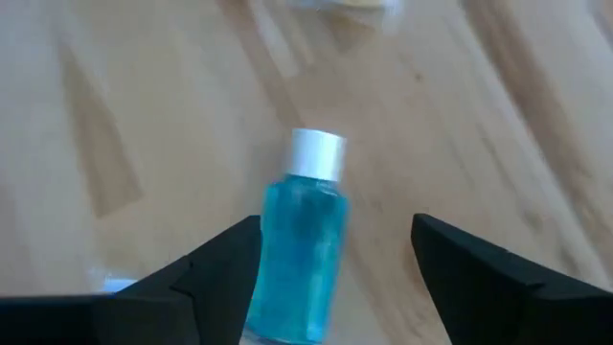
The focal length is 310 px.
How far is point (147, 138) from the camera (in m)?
0.17
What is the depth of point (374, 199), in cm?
14.6
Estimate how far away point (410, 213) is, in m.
0.14
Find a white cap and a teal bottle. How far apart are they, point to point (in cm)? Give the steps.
White cap: pixel (318, 147), depth ≈ 13.4 cm
Teal bottle: pixel (305, 202), depth ≈ 13.4 cm
Gap across the image ≈ 2.5 cm
Depth gap = 13.4 - 13.4 = 0.0 cm
Total distance = sqrt(gap across the image^2 + depth gap^2) = sqrt(2.5^2 + 0.0^2) = 2.5 cm
